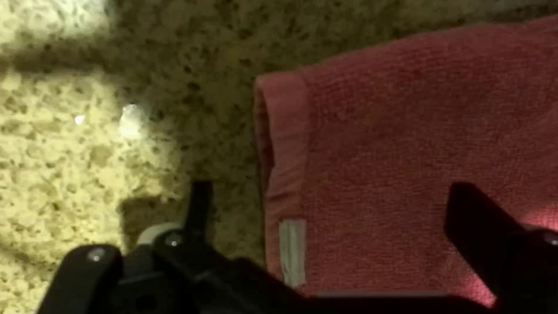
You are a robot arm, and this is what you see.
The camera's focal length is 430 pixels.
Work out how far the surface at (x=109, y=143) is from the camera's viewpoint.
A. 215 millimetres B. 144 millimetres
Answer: B
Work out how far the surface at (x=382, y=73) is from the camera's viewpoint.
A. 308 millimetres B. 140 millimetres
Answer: B
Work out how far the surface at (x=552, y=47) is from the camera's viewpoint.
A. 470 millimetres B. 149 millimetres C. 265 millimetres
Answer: B
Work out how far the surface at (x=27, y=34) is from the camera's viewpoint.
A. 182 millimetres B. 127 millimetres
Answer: B
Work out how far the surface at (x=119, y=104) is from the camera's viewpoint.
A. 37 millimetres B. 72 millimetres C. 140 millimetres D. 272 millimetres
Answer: C
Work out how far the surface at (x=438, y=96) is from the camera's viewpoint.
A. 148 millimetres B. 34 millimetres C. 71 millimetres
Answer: A
